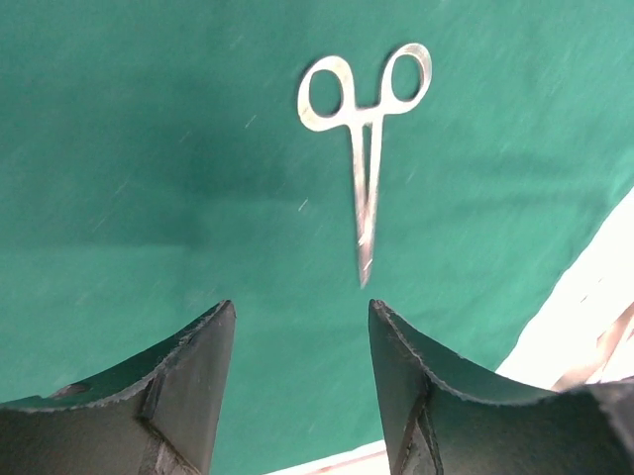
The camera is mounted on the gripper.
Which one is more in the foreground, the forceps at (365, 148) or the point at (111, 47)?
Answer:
the point at (111, 47)
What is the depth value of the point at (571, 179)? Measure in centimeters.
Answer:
24 centimeters
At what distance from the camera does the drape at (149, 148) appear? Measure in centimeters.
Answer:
14 centimeters
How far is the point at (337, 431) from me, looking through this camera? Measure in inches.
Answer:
13 inches
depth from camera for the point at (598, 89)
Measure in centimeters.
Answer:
21 centimeters
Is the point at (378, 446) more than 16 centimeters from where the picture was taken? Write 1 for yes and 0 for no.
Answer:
1
